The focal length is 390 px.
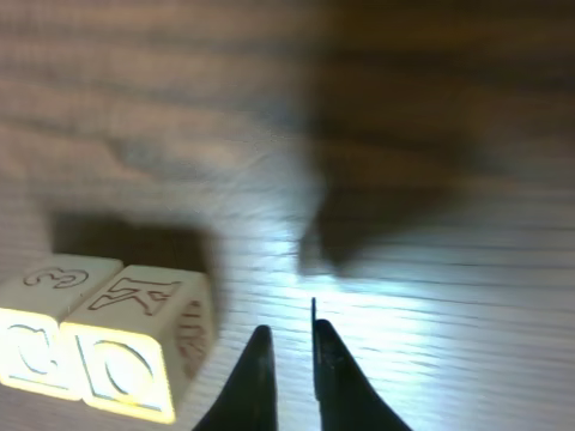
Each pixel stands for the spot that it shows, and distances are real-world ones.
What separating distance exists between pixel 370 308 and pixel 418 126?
0.052 m

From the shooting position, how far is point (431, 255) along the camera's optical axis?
10.1 cm

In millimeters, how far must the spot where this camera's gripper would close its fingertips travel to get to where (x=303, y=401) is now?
46

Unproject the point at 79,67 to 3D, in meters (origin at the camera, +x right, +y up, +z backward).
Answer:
(-0.057, 0.040, -0.104)

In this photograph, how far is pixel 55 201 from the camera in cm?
12.4

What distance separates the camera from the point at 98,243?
0.127 m

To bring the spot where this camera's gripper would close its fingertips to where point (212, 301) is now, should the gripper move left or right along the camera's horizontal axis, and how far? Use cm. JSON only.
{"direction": "left", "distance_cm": 2.2}

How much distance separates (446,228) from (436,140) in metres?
0.022

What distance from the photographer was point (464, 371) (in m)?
0.111

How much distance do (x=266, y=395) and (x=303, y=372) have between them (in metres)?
0.058

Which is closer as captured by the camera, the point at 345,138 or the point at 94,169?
the point at 345,138

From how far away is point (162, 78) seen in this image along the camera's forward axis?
0.328 feet

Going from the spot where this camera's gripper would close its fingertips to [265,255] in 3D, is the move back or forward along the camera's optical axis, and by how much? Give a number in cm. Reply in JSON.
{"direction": "forward", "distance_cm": 1.8}

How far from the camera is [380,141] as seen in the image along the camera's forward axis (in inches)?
3.66

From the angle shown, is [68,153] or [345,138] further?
[68,153]

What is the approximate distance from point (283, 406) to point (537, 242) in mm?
95

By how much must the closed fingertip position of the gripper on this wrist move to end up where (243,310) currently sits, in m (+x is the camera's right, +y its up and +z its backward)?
(-0.012, 0.004, -0.027)

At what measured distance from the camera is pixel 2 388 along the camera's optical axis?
0.571 ft

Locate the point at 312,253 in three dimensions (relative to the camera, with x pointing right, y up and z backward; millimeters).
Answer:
(7, -11, -109)

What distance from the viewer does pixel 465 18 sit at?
79mm

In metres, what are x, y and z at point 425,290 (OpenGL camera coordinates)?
(0.037, -0.020, -0.105)

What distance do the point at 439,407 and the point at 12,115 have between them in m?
0.157

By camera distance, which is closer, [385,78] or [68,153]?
[385,78]

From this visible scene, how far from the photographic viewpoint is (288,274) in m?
0.113

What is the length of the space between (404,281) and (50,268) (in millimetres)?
110
